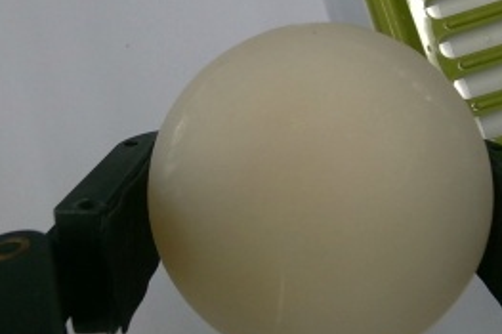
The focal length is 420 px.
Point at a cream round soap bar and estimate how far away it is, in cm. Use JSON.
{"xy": [321, 180], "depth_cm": 6.9}
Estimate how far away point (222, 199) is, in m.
0.072
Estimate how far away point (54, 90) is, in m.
0.199
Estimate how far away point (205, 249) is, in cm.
7.4
